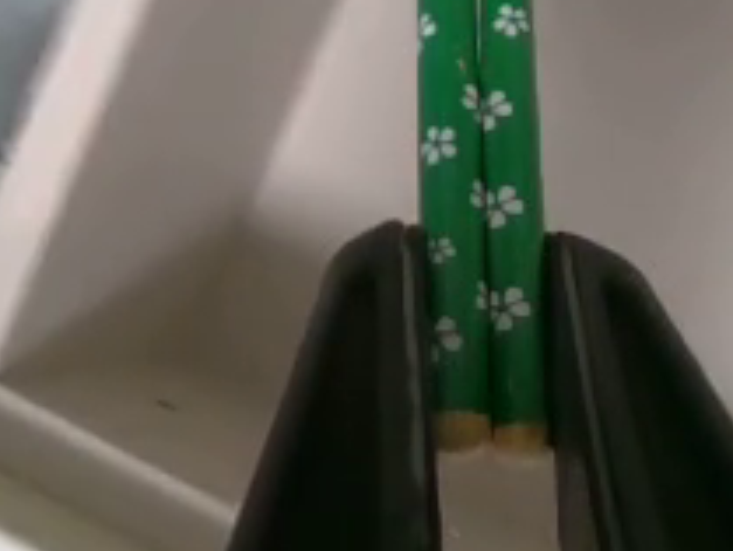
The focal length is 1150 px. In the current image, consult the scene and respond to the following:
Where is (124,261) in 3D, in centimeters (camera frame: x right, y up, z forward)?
(-7.2, 0.4, 34.5)

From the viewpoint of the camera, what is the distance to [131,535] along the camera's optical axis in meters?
0.279

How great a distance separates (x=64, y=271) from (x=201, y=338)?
111 millimetres

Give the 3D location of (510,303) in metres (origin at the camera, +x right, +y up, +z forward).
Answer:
(0.019, -0.004, 0.150)

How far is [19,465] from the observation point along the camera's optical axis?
0.281m

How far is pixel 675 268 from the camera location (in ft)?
1.301

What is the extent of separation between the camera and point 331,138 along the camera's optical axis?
418mm

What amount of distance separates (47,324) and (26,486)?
5.4cm

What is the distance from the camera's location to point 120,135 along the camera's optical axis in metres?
0.310

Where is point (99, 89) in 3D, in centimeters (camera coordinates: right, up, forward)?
(-6.7, 4.7, 29.4)

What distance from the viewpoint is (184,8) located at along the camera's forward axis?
0.310 m

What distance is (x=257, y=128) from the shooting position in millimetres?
398

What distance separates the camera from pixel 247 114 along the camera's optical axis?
1.253 ft

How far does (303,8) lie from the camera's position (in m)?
0.386
